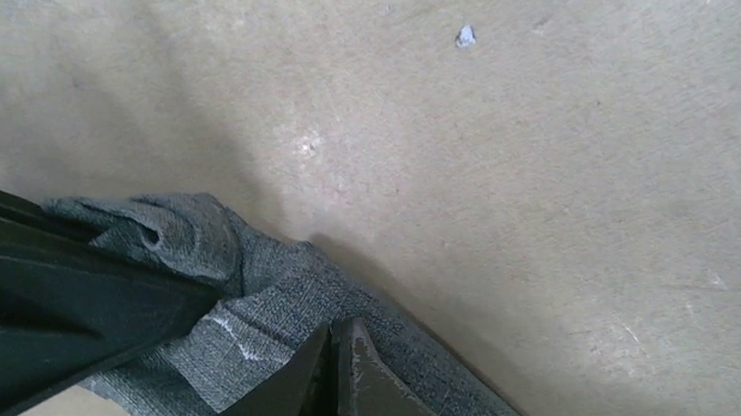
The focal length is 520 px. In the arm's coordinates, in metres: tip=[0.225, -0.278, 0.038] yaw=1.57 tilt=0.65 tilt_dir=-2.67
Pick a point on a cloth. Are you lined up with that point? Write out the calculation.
Cloth: at (288, 291)
Where the gripper would land if it went straight down: (363, 307)
Offset right in the picture ≈ -0.023 m
Offset up in the picture ≈ 0.005 m
Picture right, in the arm's axes = (cos(yaw), sin(yaw)) = (cos(1.57), sin(1.57)) = (0.001, 1.000)
Picture up, in the arm's axes = (-sin(yaw), cos(yaw)) = (-1.000, 0.001)
Move = offset right × picture right + offset up × picture up = -0.023 × (0.001, 1.000) + 0.005 × (-1.000, 0.001) = (-0.005, -0.023) m
Goal = tip + move = (0.225, -0.278) + (-0.005, -0.023) = (0.220, -0.301) m
Length of the move = √((-0.005)² + (-0.023)²) = 0.024 m
Lined up (within 0.02 m)? 0.024 ≥ 0.02, so no
